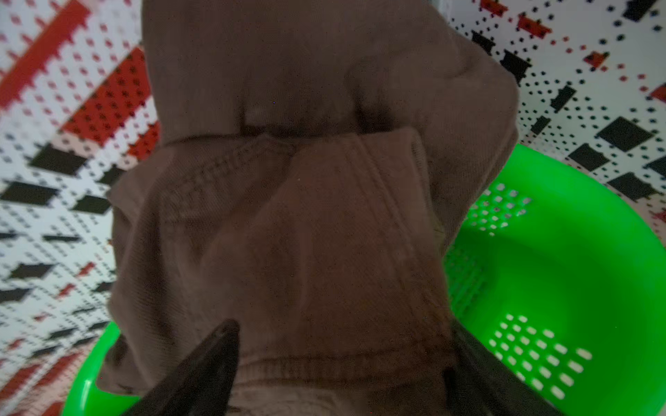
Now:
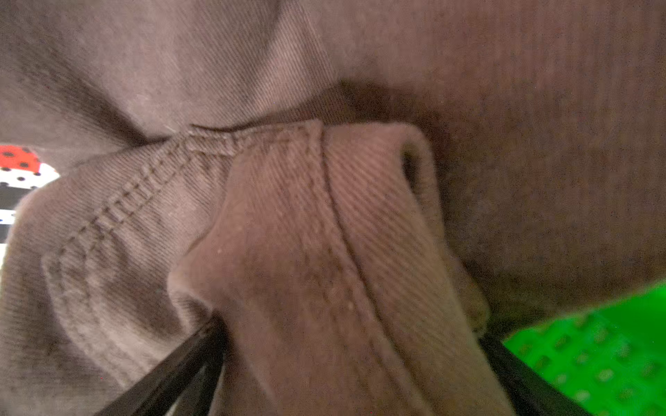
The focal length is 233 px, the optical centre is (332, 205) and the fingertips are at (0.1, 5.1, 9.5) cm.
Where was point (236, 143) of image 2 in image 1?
[294, 147]
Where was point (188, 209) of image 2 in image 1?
[255, 181]
